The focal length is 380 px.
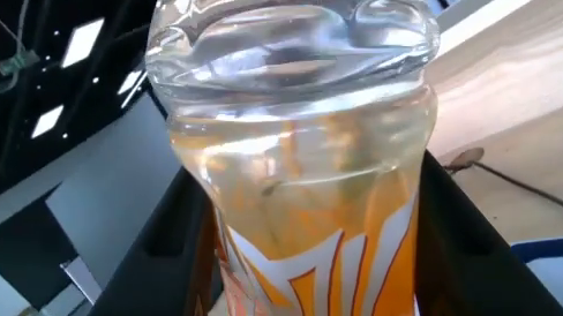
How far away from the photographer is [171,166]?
0.718 m

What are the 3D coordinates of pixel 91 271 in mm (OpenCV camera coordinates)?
(-483, 290, 954)

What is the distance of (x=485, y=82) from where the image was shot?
0.496m

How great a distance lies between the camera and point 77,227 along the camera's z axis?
925mm

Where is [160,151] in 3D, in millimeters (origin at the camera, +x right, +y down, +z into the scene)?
(-229, -11, 718)

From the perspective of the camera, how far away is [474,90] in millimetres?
508

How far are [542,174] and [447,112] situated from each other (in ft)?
0.586

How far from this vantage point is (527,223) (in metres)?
0.350

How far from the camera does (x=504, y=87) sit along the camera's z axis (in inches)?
19.20

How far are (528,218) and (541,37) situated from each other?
0.746ft

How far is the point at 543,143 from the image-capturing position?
432 millimetres

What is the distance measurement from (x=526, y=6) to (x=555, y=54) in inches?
2.68

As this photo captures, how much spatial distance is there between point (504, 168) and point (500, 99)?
0.110 metres

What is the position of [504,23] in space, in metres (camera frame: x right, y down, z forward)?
(0.266, -0.160, 0.448)

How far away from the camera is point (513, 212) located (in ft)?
1.226

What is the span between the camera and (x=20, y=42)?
11.583ft

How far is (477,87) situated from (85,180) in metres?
0.799

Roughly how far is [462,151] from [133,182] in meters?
0.627
